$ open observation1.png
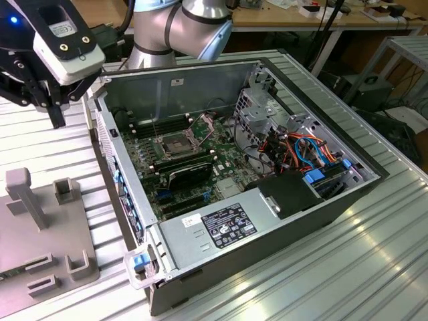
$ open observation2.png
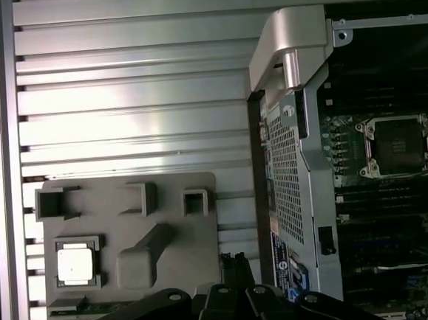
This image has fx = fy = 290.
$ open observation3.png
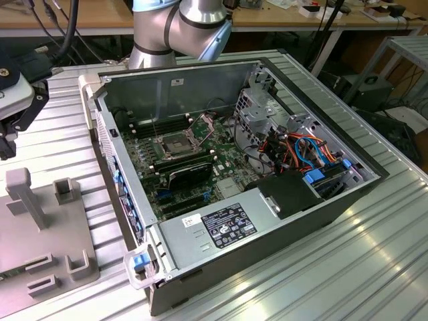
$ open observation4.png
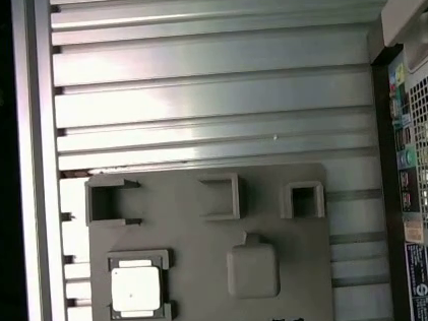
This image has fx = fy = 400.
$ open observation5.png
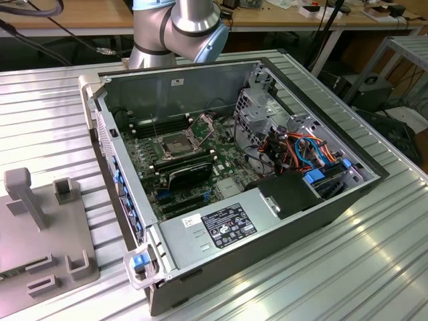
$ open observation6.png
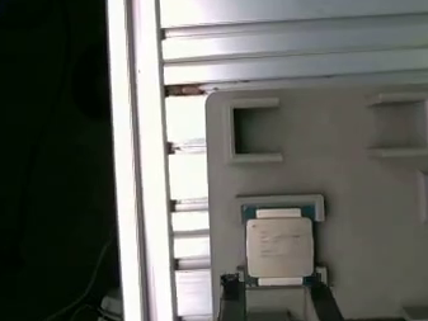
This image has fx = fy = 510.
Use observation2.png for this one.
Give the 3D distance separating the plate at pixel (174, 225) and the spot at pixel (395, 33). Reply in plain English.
Going straight from the plate at pixel (174, 225) to the spot at pixel (395, 33) covers 0.295 meters.

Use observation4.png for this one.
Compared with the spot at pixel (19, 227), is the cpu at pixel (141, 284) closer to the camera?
Yes

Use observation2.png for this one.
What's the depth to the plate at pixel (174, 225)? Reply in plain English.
The estimated depth of the plate at pixel (174, 225) from the camera is 0.363 meters.

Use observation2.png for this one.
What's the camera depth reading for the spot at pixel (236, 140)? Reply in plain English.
The spot at pixel (236, 140) appears at a camera distance of 0.373 meters.

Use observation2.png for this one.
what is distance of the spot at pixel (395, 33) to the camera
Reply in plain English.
The camera sees the spot at pixel (395, 33) at a depth of 0.231 meters.

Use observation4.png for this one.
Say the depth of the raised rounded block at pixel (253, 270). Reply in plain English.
Seen from the camera, the raised rounded block at pixel (253, 270) lies at a depth of 0.219 meters.

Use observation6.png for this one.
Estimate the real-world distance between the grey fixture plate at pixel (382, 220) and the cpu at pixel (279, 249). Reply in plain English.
Straight-line distance, the grey fixture plate at pixel (382, 220) to the cpu at pixel (279, 249): 0.073 meters.

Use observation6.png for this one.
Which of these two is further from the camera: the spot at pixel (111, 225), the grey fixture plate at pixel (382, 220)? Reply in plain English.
Between the spot at pixel (111, 225) and the grey fixture plate at pixel (382, 220), the object deeper in the scene is the spot at pixel (111, 225).

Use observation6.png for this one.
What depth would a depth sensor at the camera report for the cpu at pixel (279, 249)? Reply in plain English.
Looking through the camera, the cpu at pixel (279, 249) is about 0.326 meters away.

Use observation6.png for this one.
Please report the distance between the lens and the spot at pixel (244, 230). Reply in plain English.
The camera sees the spot at pixel (244, 230) at a depth of 0.333 meters.

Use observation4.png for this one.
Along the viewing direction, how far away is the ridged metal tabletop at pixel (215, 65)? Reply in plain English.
Measured from the camera, the ridged metal tabletop at pixel (215, 65) is 0.385 meters away.

